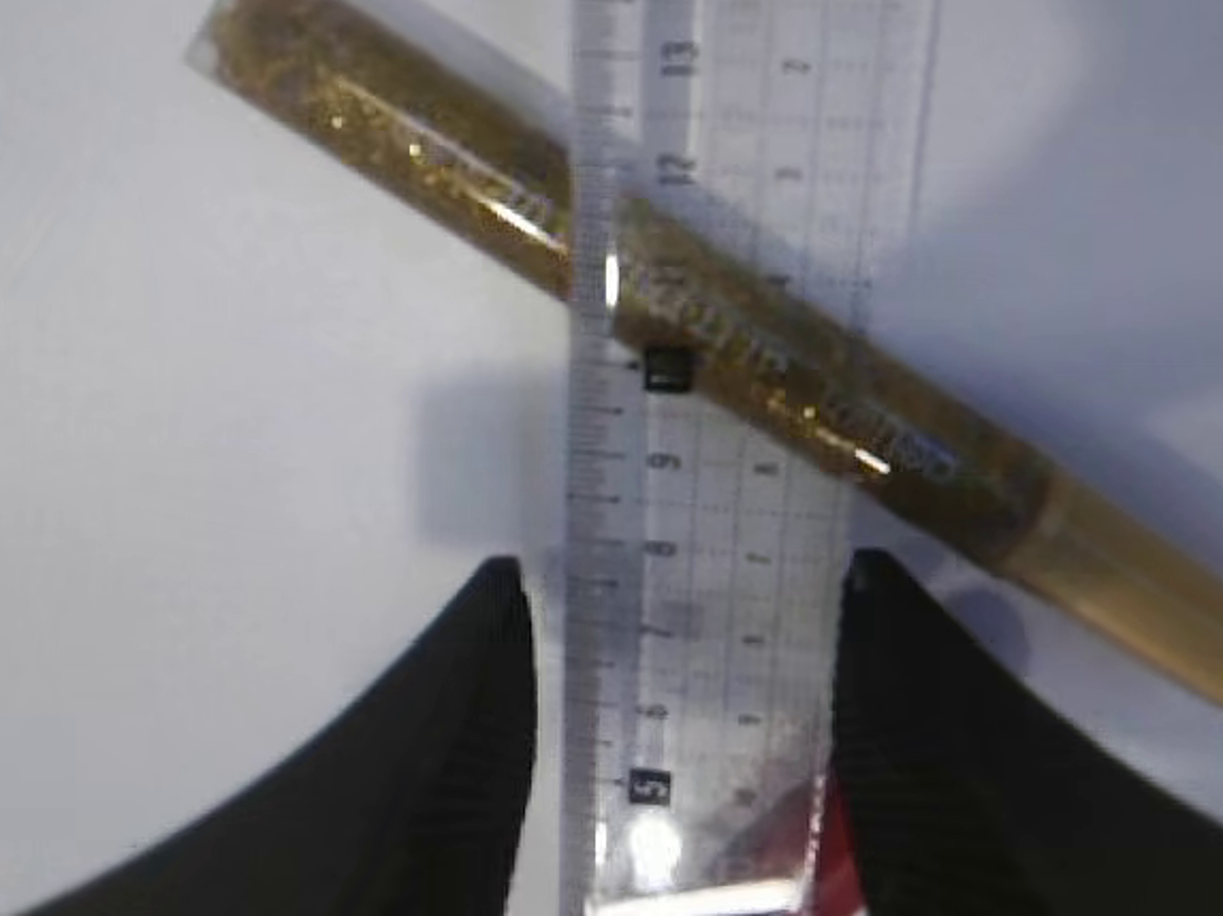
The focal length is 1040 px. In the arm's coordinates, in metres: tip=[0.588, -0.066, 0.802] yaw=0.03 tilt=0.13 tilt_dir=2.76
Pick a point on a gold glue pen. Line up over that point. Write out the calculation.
Gold glue pen: at (726, 349)
Where the gripper would land: (677, 583)
Error right in the image ~ 0.005 m
Error up in the image ~ 0.030 m
Image right, in the arm's axes = (cos(yaw), sin(yaw)) = (cos(0.03), sin(0.03)) = (1.000, 0.030)
Image up, in the arm's axes = (-sin(yaw), cos(yaw)) = (-0.030, 1.000)
Move = error right * image right + error up * image up = 0.005 * (1.000, 0.030) + 0.030 * (-0.030, 1.000) = (0.004, 0.030) m
Target = tip + move = (0.588, -0.066) + (0.004, 0.030) = (0.592, -0.036) m
Distance to move = sqrt(0.004**2 + 0.030**2) = 0.030 m
Lined up before moving (within 0.02 m)? 0.030 >= 0.02, so no
